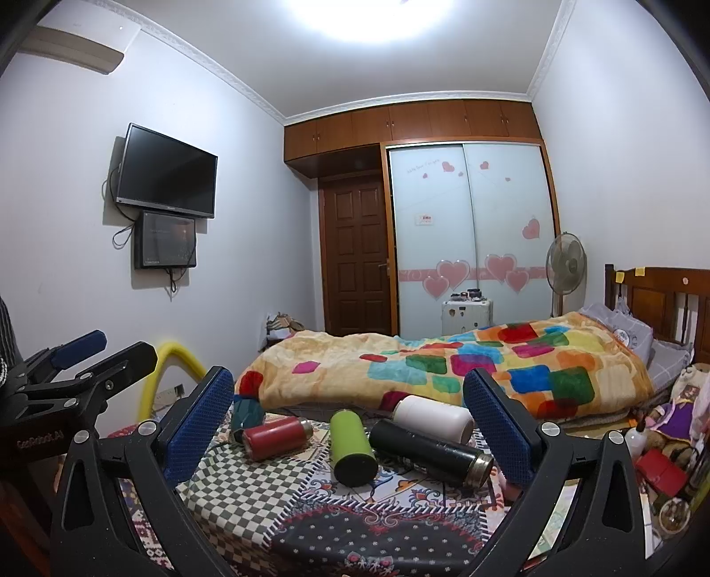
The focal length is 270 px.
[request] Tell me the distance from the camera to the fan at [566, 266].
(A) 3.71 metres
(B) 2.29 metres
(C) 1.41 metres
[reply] C
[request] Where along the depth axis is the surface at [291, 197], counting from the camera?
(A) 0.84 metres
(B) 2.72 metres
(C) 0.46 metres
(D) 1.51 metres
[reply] B
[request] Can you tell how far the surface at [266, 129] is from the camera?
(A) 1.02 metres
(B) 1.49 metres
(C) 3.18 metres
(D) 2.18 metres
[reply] D
